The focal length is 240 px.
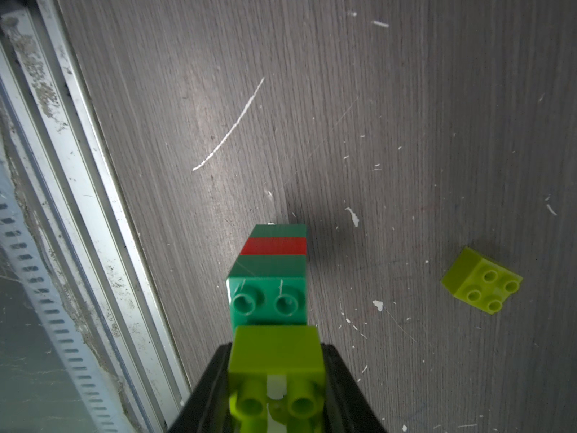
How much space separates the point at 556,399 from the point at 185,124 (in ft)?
1.215

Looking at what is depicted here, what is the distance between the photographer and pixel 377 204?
177 millimetres

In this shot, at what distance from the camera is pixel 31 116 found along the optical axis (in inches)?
7.03

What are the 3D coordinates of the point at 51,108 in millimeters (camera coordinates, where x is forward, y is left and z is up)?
(176, 177, 75)

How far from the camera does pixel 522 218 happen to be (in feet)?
0.566

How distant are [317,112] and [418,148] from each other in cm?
7.1

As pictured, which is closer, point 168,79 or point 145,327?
point 168,79

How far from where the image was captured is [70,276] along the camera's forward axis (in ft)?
0.710

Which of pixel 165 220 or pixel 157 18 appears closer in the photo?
pixel 157 18

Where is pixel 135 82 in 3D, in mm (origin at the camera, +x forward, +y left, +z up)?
(167, 107, 87)

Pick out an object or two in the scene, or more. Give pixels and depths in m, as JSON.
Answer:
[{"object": "lime brick", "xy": [275, 346], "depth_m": 0.079}]

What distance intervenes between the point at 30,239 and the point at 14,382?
0.610ft

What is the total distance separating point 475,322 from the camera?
0.651ft

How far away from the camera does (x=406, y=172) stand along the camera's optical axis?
169 millimetres

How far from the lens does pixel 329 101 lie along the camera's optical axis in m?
0.161

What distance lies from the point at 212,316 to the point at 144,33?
0.208 m

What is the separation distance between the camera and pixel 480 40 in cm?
14.5
